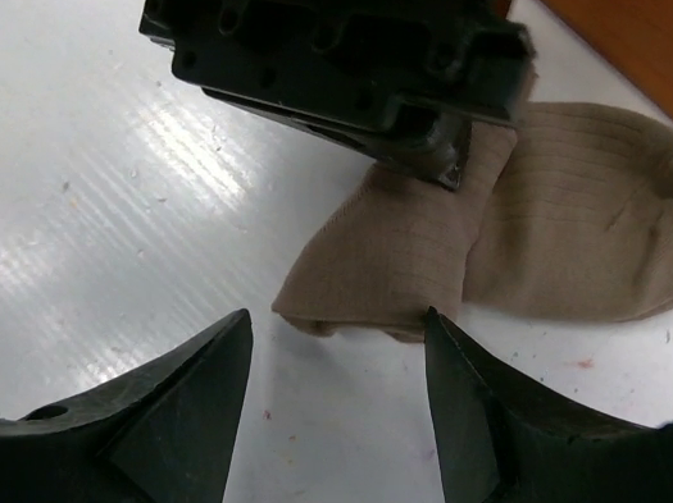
- How far into the scene is point x=374, y=1, counting from the camera? Round it.
- 3 in or so.
- How far does the camera sit from point x=599, y=254? Round it.
- Roughly 7 in from the viewpoint.
- Is the gap between the camera and point x=660, y=376 smaller than 4 in? Write 1 for yes and 0 for no.
- 0
- distance camera point x=54, y=296
Round it.
- Around 7 in.
